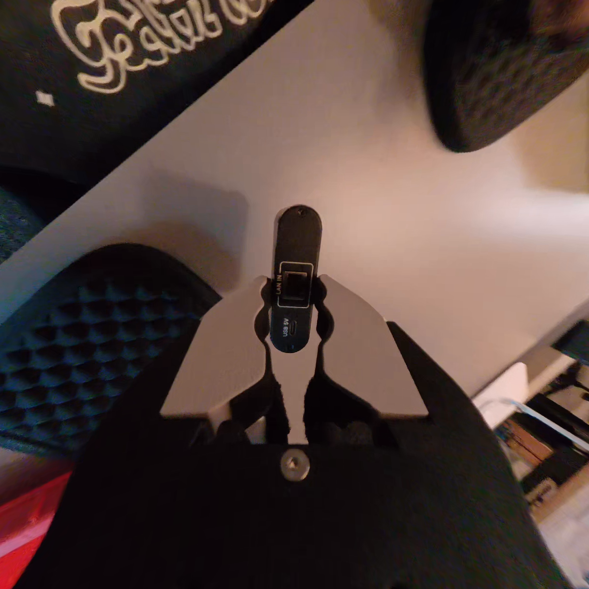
* **farther from viewpoint the pale bench at (398, 207) vs the black switch at (294, 280):** The pale bench
* **the spot at pixel (469, 180) depth:** 24.9 centimetres
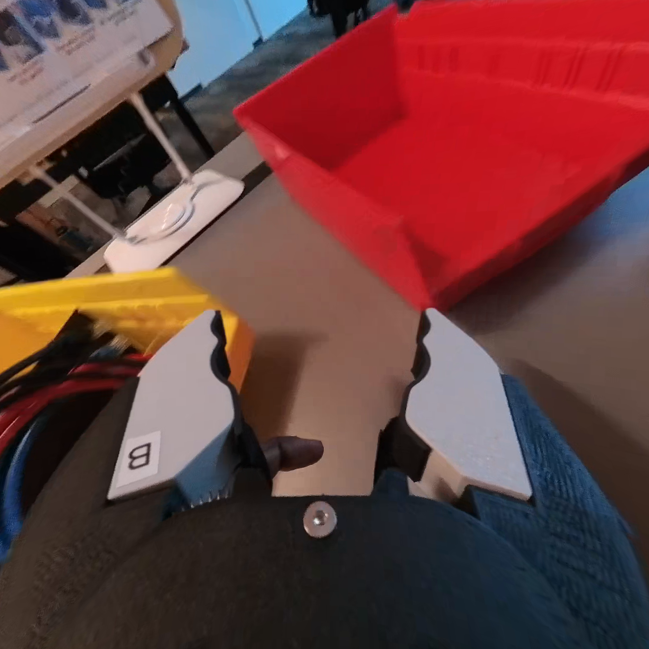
* **farther from viewpoint the red bin at (476, 168) vs the yellow bin at (109, 301):** The red bin
* **the spot at pixel (304, 607) depth:** 4.0 centimetres
